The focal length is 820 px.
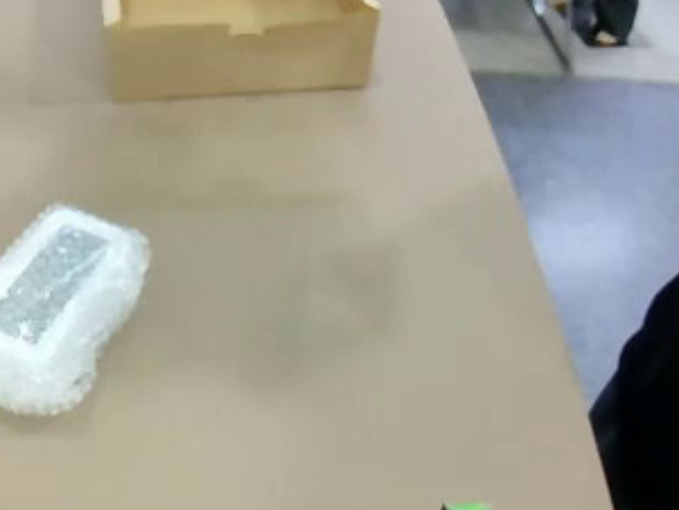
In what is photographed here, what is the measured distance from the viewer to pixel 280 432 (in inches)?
21.37

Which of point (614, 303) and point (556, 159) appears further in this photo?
point (556, 159)

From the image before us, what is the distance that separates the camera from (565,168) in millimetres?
2090

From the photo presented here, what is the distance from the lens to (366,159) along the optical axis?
2.350ft

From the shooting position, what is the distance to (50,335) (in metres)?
0.491

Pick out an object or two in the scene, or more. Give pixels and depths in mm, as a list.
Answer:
- wrapped clock (48, 308): 505 mm

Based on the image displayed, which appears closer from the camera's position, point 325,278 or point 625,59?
point 325,278

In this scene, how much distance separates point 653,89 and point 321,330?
211.5 cm

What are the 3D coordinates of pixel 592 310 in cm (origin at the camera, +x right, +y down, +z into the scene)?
(57.9, 11.9, 182.2)

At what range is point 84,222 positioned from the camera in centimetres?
56.9

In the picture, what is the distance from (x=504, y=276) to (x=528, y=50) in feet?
6.221

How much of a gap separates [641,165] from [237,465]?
190.5 cm

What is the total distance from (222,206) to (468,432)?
0.265m

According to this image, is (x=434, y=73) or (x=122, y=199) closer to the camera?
(x=122, y=199)

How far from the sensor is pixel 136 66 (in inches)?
27.45

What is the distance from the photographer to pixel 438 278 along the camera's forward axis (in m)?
0.642

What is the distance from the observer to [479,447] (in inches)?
21.86

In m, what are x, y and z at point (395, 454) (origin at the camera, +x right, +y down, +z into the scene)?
(0.040, 0.133, 0.544)
